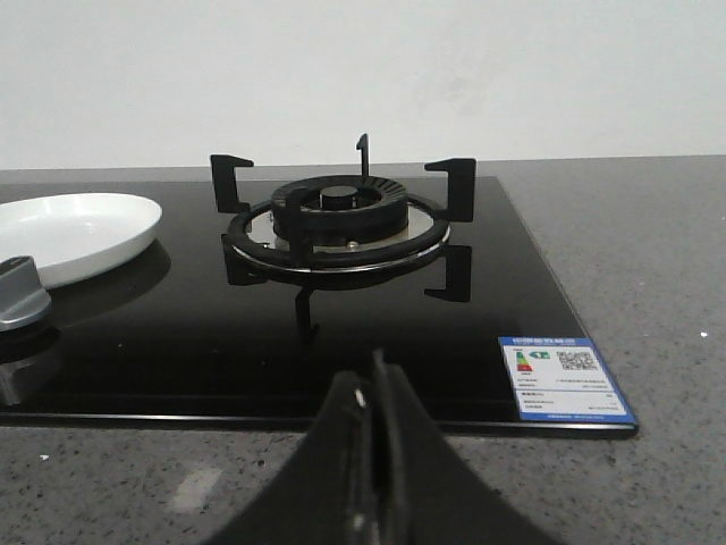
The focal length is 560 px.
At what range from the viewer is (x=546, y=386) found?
25.2 centimetres

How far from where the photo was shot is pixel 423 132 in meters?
0.701

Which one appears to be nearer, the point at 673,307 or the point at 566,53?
the point at 673,307

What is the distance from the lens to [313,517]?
6.6 centimetres

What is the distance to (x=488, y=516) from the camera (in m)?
0.066

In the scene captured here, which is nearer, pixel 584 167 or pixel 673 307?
pixel 673 307

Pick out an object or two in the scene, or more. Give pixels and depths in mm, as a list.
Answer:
- blue energy label (564, 380): 255 mm

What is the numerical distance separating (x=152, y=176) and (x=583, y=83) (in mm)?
529

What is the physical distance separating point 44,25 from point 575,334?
0.701 m

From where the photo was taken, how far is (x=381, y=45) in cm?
66.1

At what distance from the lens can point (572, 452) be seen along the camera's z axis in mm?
224

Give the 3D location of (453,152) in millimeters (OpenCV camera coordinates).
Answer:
(119, -135, 709)

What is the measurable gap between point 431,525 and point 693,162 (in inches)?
27.86

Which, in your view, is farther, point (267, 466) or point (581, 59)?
point (581, 59)

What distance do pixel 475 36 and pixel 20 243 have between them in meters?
0.514

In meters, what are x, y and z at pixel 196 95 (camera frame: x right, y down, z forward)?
(-0.203, -0.204, 0.701)

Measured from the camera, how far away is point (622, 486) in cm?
20.7

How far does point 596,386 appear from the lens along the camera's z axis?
9.85 inches
